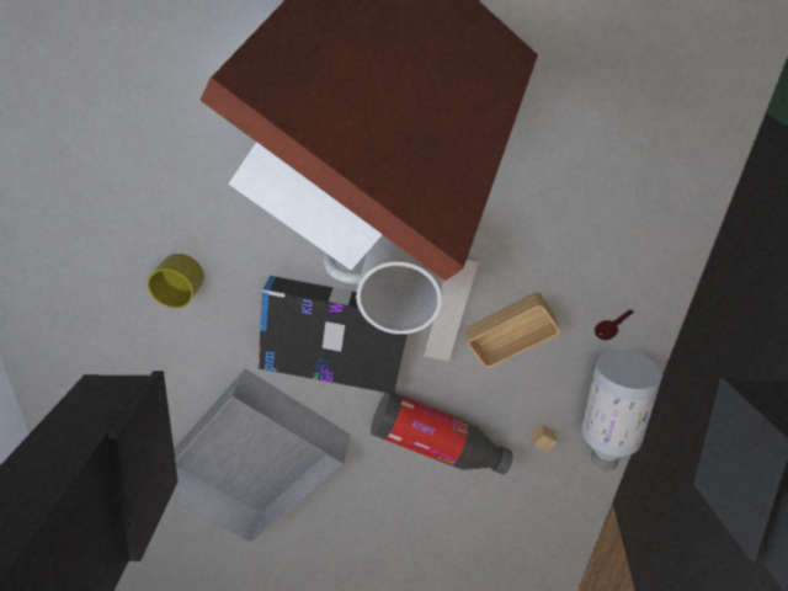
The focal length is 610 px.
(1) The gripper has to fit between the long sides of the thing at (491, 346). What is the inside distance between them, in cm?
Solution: 3.8 cm
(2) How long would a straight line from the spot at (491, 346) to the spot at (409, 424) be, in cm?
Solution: 12.5 cm
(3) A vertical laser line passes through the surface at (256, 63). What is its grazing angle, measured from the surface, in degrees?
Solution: 22 degrees
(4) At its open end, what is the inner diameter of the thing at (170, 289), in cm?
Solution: 4.3 cm
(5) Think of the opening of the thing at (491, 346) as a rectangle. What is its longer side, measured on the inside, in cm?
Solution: 8.4 cm
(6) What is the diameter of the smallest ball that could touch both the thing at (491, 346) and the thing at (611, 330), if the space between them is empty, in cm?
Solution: 4.2 cm
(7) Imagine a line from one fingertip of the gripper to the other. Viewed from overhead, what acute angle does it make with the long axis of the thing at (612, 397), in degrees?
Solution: 88 degrees
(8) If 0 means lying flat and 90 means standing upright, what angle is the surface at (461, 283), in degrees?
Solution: 0 degrees
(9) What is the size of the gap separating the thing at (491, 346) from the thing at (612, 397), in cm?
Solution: 5.4 cm
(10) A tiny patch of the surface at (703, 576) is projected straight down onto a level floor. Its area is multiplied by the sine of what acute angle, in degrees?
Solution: 0 degrees
